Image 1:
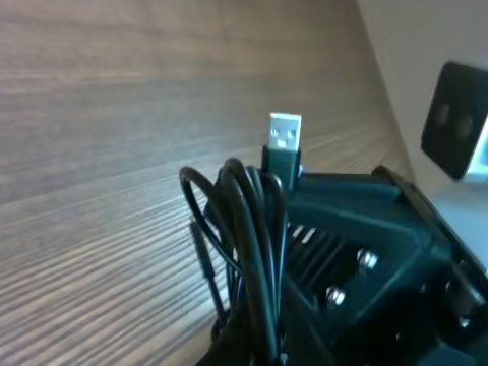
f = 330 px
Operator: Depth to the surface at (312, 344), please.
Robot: 60 mm
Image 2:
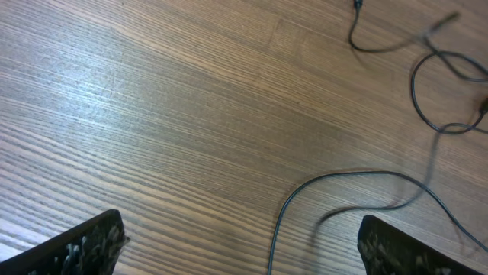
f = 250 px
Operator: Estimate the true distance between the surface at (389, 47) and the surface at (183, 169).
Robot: 309 mm
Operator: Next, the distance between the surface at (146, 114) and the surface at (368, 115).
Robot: 263 mm
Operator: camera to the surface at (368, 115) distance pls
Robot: 310 mm
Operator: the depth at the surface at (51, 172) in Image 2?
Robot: 232 mm
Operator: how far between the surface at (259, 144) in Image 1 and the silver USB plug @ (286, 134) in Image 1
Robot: 309 mm
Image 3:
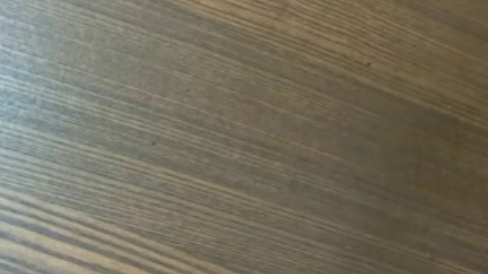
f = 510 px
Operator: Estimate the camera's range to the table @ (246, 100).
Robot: 272 mm
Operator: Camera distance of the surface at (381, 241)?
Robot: 276 mm
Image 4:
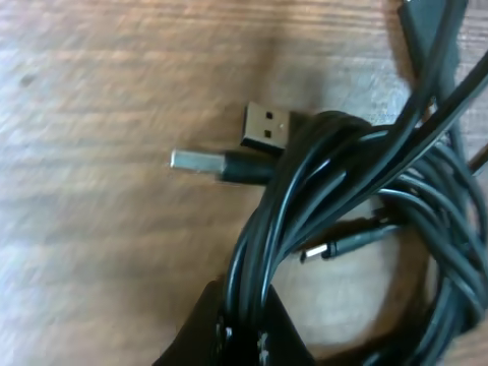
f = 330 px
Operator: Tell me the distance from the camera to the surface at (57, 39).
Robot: 77 mm
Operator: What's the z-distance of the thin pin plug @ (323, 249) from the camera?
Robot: 105 mm
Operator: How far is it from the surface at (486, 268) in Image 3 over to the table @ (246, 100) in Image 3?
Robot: 167 mm
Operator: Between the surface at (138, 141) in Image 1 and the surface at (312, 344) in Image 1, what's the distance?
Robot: 287 mm
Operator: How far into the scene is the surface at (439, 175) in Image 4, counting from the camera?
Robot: 100 mm
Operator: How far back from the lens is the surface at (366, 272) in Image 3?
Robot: 273 mm
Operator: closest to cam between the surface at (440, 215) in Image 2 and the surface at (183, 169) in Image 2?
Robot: The surface at (183, 169) in Image 2
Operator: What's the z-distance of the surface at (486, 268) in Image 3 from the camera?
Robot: 286 mm
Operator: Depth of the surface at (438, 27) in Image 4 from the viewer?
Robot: 97 mm
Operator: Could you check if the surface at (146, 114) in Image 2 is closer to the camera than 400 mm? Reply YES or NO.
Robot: YES
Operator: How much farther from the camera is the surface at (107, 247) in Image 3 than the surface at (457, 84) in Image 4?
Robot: 142 mm
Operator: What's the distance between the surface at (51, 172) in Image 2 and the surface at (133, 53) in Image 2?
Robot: 142 mm
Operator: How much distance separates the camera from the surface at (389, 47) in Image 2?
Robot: 328 mm
